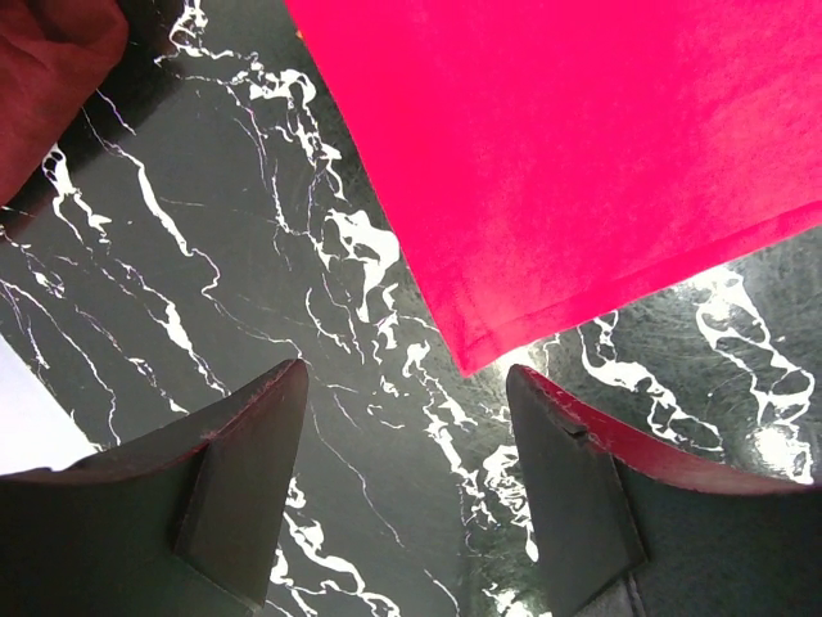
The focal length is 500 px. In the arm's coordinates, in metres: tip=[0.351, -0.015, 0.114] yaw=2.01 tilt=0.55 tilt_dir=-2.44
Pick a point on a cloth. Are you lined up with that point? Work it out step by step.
Cloth: at (569, 157)
Spot straight below the gripper: (442, 283)
Gap right in the picture ~ 0.054 m
Gap up in the picture ~ 0.060 m
Picture right, in the arm's axes = (cos(yaw), sin(yaw)) = (cos(2.01), sin(2.01)) = (-0.425, 0.905)
Picture up, in the arm's axes = (-sin(yaw), cos(yaw)) = (-0.905, -0.425)
Move = gap right * picture right + gap up * picture up = 0.054 * (-0.425, 0.905) + 0.060 * (-0.905, -0.425) = (-0.077, 0.023) m
Target = tip + move = (0.351, -0.015) + (-0.077, 0.023) = (0.274, 0.008) m
Distance to move = sqrt((-0.077)**2 + 0.023**2) = 0.080 m
Lined up (within 0.02 m)? 0.080 >= 0.02, so no
